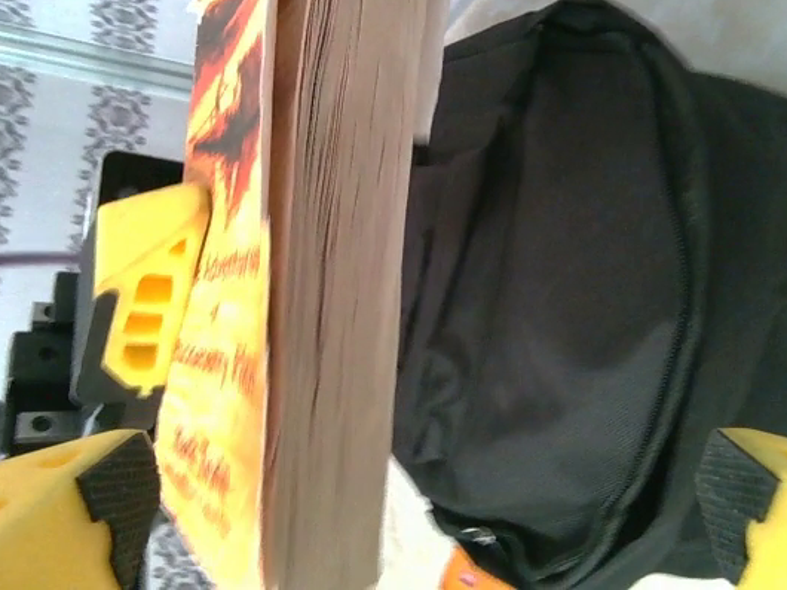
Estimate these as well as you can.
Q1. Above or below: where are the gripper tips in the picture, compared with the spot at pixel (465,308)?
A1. The gripper tips appear below the spot at pixel (465,308) in the picture.

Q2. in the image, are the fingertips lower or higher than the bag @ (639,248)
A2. In the image, the fingertips appear lower than the bag @ (639,248).

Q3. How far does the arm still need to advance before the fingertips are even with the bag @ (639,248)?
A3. Close to 14.1 cm.

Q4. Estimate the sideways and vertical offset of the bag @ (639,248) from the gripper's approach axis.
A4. Go 8.6 cm to the right and 3.3 cm down.

